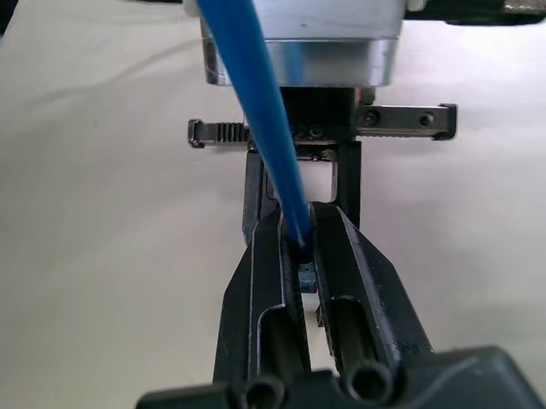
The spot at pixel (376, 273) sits 67 millimeters from the camera.
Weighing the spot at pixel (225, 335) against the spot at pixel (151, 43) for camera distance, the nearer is the spot at pixel (225, 335).
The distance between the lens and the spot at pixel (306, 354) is 65 millimeters.
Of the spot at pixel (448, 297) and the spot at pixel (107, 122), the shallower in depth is the spot at pixel (448, 297).
